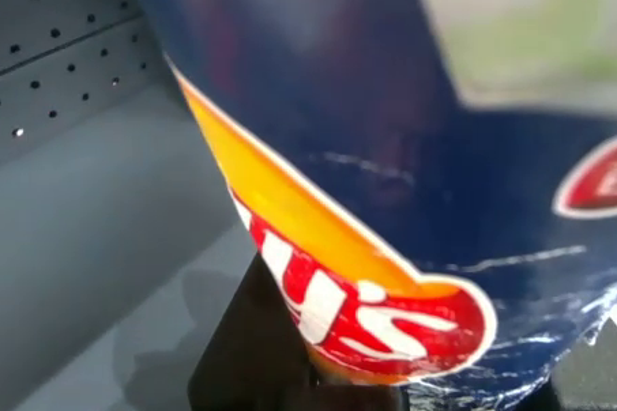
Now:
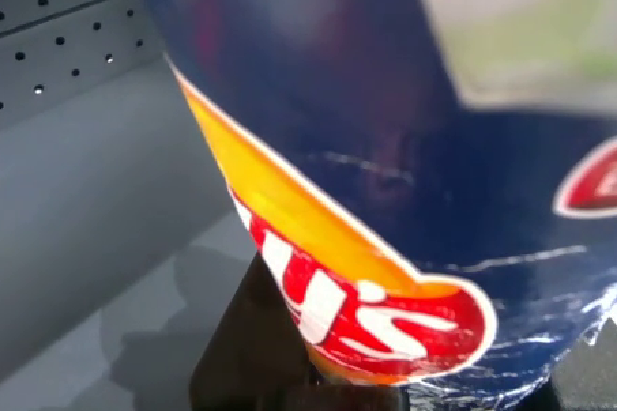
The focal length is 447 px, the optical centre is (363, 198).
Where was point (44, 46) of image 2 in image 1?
[56, 74]
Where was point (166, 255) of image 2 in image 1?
[175, 275]
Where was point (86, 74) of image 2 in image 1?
[93, 99]
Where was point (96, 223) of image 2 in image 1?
[106, 247]
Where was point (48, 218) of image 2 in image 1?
[60, 243]
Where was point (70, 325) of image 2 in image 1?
[85, 346]
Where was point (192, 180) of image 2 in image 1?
[197, 201]
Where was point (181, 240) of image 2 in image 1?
[188, 260]
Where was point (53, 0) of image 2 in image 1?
[64, 31]
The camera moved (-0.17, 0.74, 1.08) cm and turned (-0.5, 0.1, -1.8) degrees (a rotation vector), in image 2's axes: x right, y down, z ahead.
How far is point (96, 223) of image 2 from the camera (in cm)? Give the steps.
In image 1: (106, 247)
Lens distortion: small
With the camera's turn undone = (106, 247) rotated by (0.5, -0.1, 1.8) degrees = (104, 235)
Parallax in y = 235 − 223 = 12 px
Pixels from centre = 235 − 198 = 37 px
Depth = (focal length × move down − pixels from centre × move ahead) ÷ parallax = (447 × 0.74 − 37 × 1.08) ÷ 12 = (330.78 − 39.96) ÷ 12 = 290.82 ÷ 12 = 24.2 cm
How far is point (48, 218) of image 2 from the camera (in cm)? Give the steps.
In image 1: (60, 243)
Lens distortion: small
With the camera's turn undone = (60, 243) rotated by (0.5, -0.1, 1.8) degrees = (58, 230)
Parallax in y = 230 − 218 = 12 px
Pixels from centre = 230 − 198 = 32 px
Depth = (focal length × move down − pixels from centre × move ahead) ÷ parallax = (447 × 0.74 − 32 × 1.08) ÷ 12 = (330.78 − 34.56) ÷ 12 = 296.22 ÷ 12 = 24.7 cm
